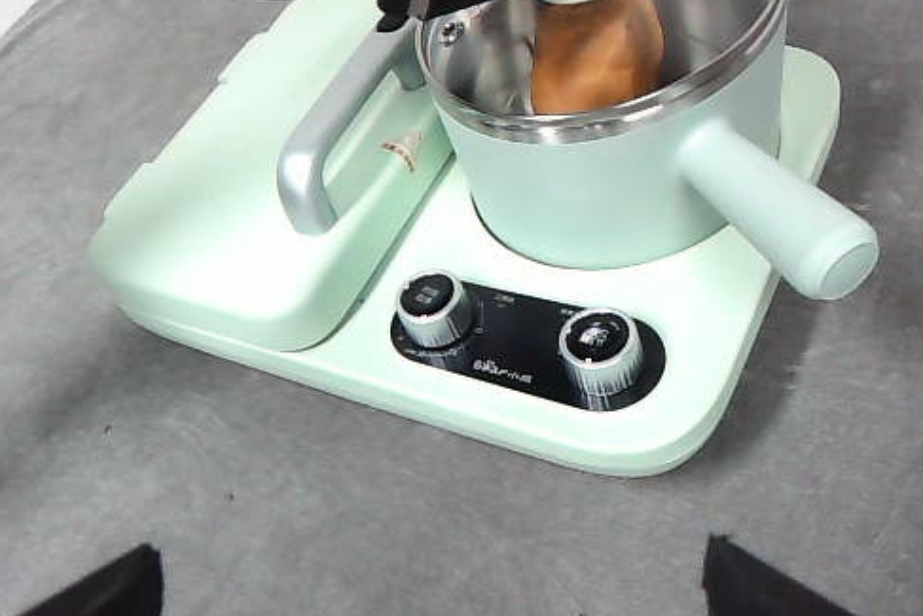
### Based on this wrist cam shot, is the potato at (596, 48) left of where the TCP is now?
No.

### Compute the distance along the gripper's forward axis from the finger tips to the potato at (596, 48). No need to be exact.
0.28 m.

